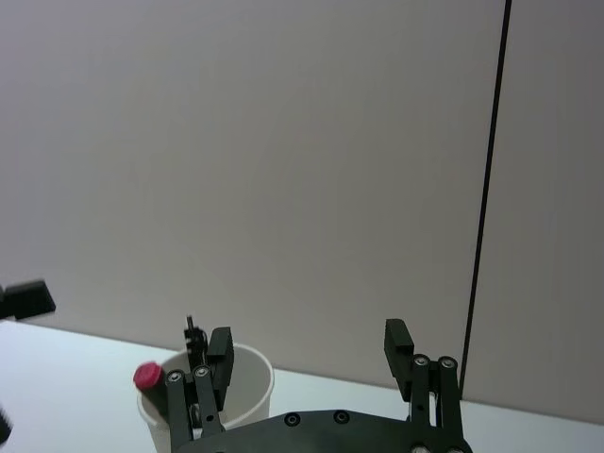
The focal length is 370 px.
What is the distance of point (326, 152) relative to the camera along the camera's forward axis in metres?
0.34

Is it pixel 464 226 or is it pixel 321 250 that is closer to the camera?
pixel 464 226

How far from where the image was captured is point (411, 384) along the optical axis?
136 millimetres

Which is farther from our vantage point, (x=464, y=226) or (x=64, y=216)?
(x=64, y=216)

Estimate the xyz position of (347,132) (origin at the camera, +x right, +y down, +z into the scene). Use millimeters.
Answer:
(43, -82, 324)

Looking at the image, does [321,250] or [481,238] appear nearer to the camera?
[481,238]

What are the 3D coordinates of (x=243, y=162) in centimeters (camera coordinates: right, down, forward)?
(-5.5, -6.3, 36.6)

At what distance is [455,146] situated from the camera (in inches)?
11.82

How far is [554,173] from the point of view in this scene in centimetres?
28.3

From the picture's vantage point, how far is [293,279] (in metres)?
0.39

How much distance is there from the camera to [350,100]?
0.32 meters

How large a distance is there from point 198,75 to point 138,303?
29.2cm

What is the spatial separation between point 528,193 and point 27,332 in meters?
0.63

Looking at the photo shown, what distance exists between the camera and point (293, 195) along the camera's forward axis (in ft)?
1.18

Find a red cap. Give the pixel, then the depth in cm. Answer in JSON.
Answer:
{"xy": [146, 377], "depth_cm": 19.7}

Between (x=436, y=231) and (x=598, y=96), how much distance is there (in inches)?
5.82

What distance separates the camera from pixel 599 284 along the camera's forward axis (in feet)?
0.97

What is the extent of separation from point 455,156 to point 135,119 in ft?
1.04
